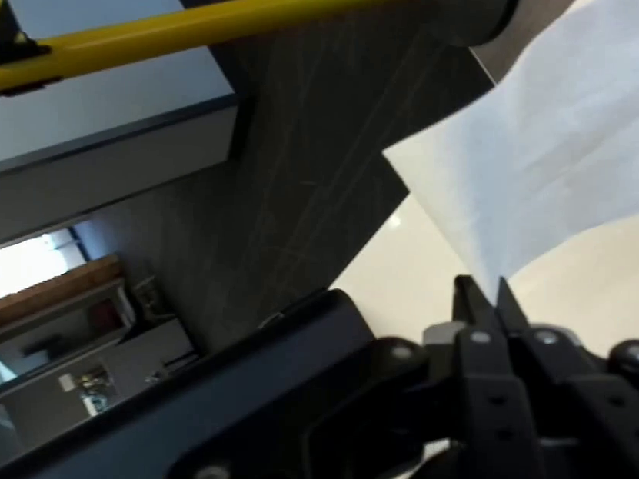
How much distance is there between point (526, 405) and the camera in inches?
3.65

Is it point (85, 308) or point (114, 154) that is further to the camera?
point (85, 308)

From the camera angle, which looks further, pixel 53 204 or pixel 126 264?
pixel 126 264

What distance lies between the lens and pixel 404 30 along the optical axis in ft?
5.588

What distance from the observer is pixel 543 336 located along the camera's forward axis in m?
0.123

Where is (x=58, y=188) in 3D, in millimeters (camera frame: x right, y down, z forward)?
(-1264, -247, 2910)

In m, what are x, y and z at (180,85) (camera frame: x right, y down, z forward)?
(-0.675, -0.754, 2.870)

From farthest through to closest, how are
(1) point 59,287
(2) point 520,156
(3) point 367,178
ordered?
(1) point 59,287
(3) point 367,178
(2) point 520,156

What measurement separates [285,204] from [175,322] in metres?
4.599

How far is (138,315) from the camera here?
737.4 centimetres

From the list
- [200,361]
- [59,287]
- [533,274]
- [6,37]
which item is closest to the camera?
[533,274]

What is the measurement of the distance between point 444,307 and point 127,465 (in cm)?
26.7

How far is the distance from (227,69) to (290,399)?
2.999m

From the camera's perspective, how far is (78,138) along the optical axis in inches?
104.02

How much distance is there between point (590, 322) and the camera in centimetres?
28.4

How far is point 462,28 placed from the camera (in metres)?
1.410

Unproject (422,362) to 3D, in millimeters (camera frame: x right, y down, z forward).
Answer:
(22, 26, 117)

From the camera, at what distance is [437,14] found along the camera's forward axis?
1.461 meters

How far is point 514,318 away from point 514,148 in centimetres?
4.9

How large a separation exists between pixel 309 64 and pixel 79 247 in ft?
19.795

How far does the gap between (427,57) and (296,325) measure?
134.3 centimetres

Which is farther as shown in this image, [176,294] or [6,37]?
[176,294]

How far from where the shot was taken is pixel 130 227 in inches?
283.31
